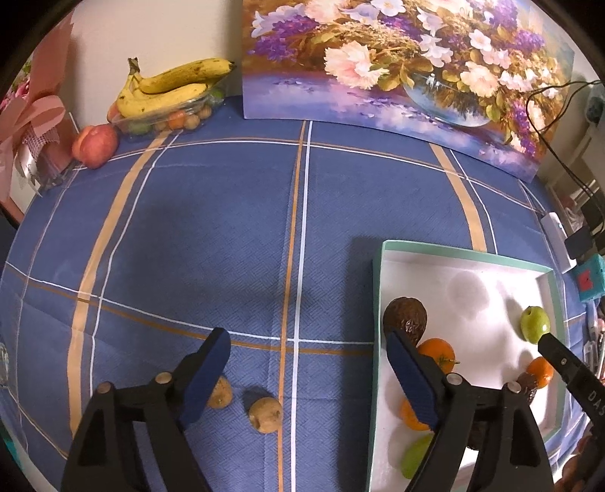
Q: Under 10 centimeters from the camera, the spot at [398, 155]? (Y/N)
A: N.
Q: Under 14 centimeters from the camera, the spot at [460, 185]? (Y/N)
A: N.
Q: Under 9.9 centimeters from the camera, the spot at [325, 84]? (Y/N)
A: N.
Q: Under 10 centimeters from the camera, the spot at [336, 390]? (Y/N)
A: N.
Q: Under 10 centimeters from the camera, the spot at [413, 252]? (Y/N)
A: N.
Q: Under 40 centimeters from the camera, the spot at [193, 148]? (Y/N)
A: Y.
